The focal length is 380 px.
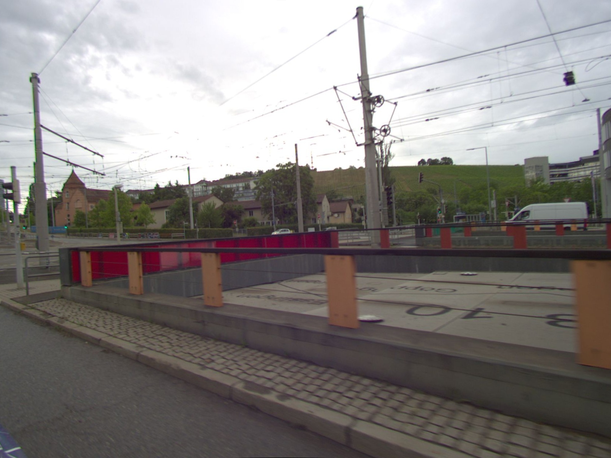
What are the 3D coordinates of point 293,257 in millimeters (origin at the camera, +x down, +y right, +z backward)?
(919, -420, -12769)

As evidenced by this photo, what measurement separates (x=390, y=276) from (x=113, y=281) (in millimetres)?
7258

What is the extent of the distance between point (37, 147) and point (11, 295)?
530 inches

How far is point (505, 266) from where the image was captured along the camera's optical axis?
35.9 feet

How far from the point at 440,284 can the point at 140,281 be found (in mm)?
6627

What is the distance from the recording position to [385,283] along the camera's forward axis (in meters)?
9.63

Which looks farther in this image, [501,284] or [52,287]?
[52,287]

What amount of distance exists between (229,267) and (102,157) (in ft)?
70.6

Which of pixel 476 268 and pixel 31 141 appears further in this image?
pixel 31 141

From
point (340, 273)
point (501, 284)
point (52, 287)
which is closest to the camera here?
point (501, 284)

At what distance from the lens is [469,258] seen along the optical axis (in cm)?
1147

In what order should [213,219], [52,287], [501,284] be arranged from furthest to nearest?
[213,219]
[52,287]
[501,284]

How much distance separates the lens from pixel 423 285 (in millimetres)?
8479

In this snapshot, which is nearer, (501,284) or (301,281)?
(501,284)

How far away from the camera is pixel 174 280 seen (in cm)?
915

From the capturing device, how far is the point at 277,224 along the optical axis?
2959 inches

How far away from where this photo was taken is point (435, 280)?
29.7ft

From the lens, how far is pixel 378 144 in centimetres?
1841

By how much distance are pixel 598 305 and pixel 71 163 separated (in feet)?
81.1

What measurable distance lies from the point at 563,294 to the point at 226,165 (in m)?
21.5

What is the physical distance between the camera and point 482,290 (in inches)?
287

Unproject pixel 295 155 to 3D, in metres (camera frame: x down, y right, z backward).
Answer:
(-6.13, -0.88, -32.73)

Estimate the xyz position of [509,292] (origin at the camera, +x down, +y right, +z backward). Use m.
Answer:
(1.09, 3.61, -6.97)
